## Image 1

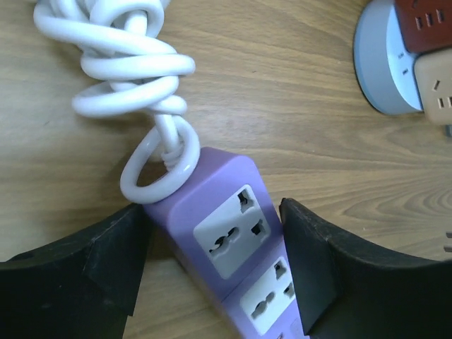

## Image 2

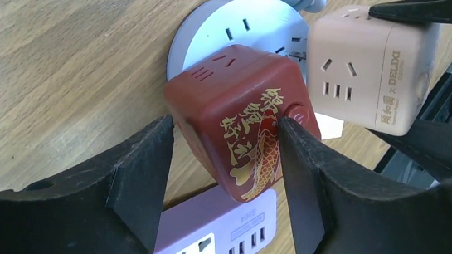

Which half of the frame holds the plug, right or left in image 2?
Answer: Right
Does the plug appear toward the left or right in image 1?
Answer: Right
